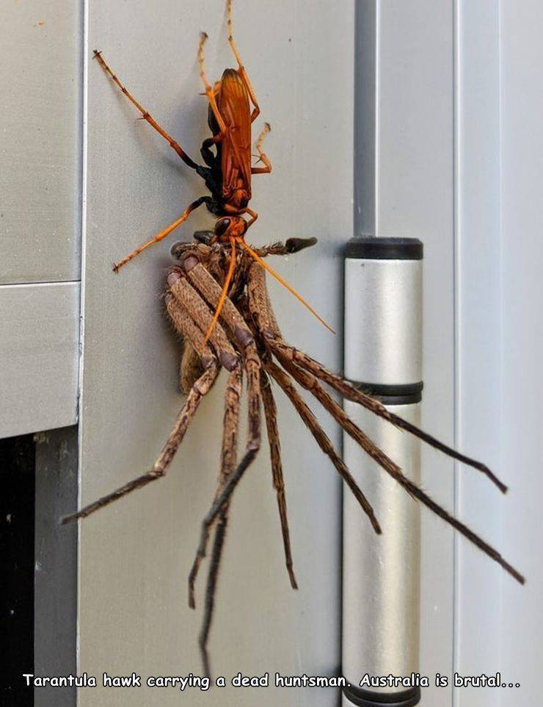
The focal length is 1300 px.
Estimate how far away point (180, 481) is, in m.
0.260
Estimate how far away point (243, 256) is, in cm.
26.4
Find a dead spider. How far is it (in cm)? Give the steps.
Position in the image: (261, 364)
Opposite edges: (173, 250), (518, 580)
Size in pixels = sqrt((518 - 173)**2 + (580 - 250)**2) = 477 px
Real size ~ 9.5 cm
Depth = focal length * real size / size in pixels = 1300 * 9.5 / 477 = 25.9 cm
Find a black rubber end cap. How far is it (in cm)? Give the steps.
Position in the image: (384, 248)
Opposite edges: (345, 248), (423, 249)
Size in pixels = sqrt((423 - 345)**2 + (249 - 248)**2) = 78 px
Real size ~ 1.8 cm
Depth = focal length * real size / size in pixels = 1300 * 1.8 / 78 = 30.0 cm
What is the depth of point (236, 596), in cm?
27.7
